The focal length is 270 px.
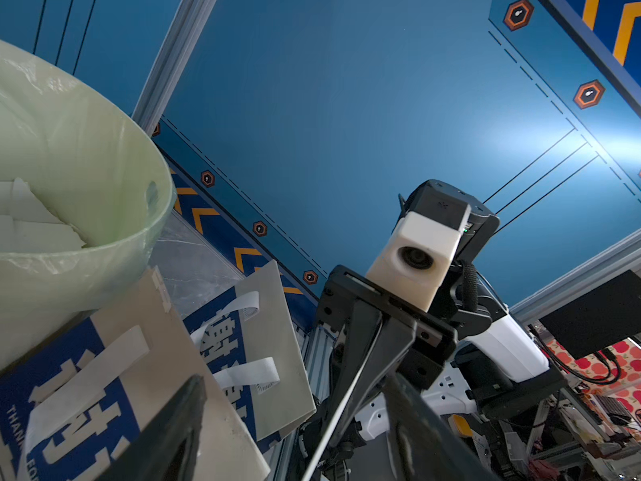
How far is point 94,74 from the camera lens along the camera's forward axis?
1.658 ft

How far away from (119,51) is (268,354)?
25.24 inches

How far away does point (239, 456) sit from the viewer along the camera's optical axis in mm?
214

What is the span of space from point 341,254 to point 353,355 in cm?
56.6

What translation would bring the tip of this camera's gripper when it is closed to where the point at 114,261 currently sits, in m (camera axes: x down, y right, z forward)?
(-0.033, -0.159, 0.108)

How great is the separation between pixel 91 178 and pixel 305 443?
57.3cm

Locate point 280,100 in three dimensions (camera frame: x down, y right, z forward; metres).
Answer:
(-0.313, -0.098, 0.631)

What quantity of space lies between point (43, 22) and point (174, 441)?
0.624m

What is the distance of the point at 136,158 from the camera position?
32.2 centimetres

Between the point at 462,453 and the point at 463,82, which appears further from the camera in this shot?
the point at 463,82

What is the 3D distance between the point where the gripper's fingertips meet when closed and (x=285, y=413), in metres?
0.235

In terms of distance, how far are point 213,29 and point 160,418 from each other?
761 millimetres

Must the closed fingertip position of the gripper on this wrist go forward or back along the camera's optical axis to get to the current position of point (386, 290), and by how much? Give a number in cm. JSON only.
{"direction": "forward", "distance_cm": 12.4}

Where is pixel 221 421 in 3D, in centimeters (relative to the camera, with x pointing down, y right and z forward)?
(14.0, -8.3, 21.9)

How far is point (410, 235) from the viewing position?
0.529 ft

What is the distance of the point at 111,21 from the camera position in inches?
18.26

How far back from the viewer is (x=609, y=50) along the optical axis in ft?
1.716

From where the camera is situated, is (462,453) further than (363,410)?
No

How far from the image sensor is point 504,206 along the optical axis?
0.640 m

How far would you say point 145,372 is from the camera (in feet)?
0.748

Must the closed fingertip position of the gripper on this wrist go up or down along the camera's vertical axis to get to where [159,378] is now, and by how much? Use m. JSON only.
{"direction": "down", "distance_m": 0.065}

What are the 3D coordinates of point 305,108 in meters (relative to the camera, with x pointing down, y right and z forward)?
(-0.293, -0.039, 0.629)

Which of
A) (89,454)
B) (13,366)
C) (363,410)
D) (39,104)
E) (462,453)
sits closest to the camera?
(462,453)

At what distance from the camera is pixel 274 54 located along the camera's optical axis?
59.9cm

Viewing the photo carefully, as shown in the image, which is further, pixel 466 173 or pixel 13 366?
pixel 466 173

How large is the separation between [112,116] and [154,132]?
46.7 centimetres

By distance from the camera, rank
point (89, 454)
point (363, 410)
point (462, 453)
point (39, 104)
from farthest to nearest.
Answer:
point (363, 410) → point (39, 104) → point (89, 454) → point (462, 453)
